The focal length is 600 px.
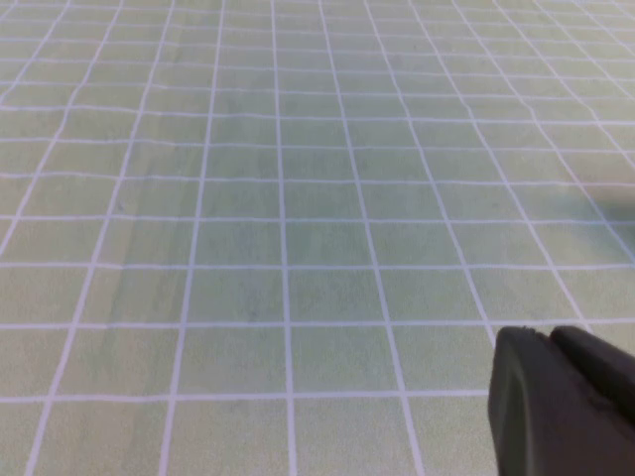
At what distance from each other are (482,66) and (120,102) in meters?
0.308

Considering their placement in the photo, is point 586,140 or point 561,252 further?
point 586,140

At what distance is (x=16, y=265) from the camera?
0.305m

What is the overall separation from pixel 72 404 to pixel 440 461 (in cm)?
15.1

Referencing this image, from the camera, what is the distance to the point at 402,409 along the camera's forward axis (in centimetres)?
25.7

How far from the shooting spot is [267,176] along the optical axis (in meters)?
0.379

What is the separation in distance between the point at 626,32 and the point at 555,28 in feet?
0.252

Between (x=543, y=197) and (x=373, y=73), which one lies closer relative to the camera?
(x=543, y=197)

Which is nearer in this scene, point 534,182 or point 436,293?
point 436,293

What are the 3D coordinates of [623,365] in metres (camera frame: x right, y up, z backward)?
(0.044, -0.017, -0.086)

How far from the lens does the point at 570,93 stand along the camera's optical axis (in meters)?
0.500

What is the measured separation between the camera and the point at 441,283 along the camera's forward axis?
0.317m

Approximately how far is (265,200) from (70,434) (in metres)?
0.172

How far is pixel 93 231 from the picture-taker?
32.8 centimetres

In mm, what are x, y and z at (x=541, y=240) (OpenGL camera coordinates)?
(132, 3, -349)

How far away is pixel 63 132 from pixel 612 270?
0.345m

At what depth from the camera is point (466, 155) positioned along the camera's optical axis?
0.416 metres

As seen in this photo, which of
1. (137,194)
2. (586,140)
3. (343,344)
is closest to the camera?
(343,344)

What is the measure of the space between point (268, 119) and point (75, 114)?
13.1cm

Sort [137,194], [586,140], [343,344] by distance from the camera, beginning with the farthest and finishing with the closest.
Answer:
[586,140]
[137,194]
[343,344]

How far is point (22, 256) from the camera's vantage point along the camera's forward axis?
0.311 m

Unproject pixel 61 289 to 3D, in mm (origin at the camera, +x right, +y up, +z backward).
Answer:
(-124, -21, -296)

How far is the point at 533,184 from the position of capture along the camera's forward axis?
0.392 meters
